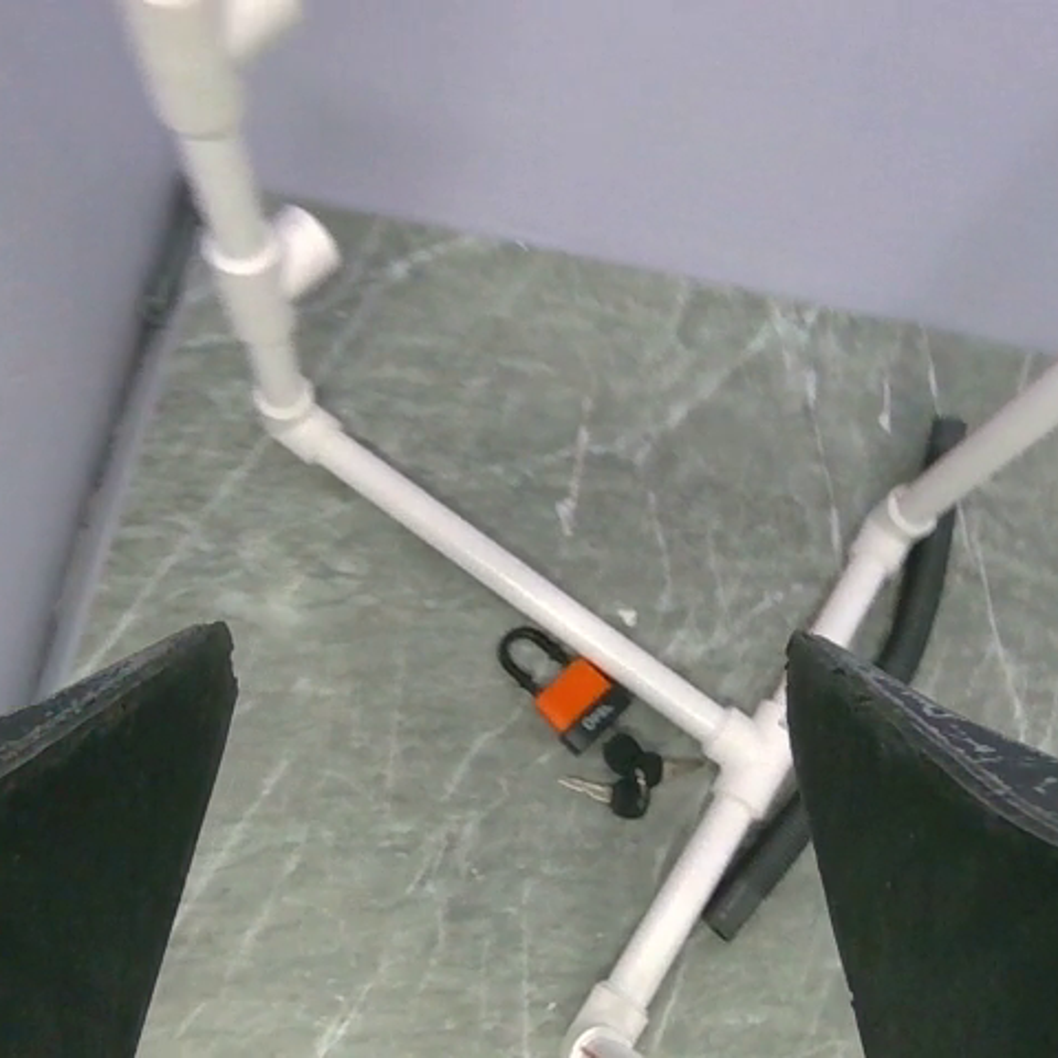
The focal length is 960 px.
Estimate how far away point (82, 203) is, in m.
0.530
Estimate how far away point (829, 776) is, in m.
0.125
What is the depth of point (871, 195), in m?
0.628
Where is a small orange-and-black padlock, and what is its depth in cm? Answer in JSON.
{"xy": [578, 693], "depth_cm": 56.8}
